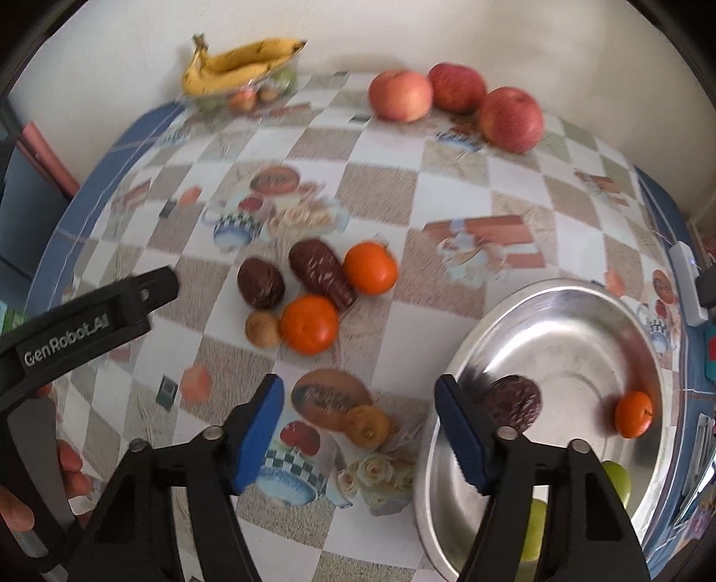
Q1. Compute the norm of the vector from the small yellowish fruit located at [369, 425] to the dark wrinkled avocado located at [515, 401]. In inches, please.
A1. 3.2 in

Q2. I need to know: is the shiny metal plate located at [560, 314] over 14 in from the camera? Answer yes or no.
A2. no

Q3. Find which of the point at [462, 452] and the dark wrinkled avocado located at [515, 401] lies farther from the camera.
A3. the dark wrinkled avocado located at [515, 401]

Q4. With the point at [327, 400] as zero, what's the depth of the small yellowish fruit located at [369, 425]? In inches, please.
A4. -1.0 in

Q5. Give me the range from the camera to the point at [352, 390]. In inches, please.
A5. 6.4 in

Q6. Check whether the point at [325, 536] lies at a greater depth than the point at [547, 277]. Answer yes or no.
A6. no

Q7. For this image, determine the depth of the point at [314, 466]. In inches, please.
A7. 5.7 in

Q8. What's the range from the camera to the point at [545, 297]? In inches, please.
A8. 5.7 in

